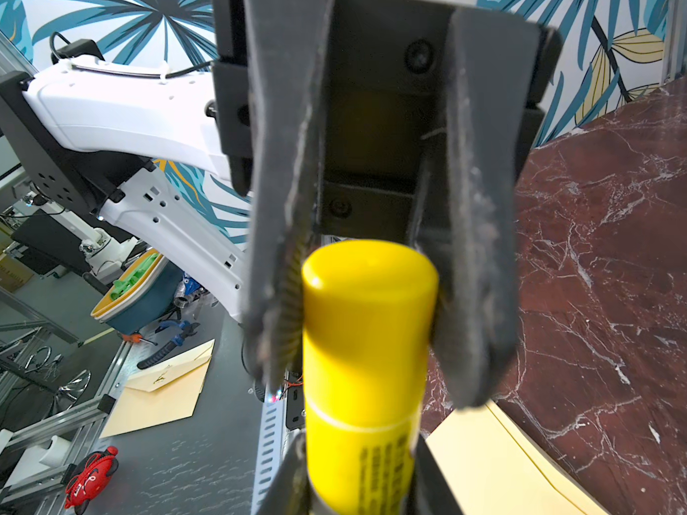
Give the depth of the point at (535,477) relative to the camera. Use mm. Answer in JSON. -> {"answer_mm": 308}
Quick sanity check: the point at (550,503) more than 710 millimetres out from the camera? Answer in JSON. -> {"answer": false}
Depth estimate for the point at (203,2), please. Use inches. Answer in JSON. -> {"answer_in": 20.4}
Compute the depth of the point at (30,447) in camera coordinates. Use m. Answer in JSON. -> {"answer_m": 0.762}
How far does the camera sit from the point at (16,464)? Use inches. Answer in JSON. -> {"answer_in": 30.2}
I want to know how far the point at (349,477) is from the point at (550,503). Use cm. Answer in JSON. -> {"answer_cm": 33.4}
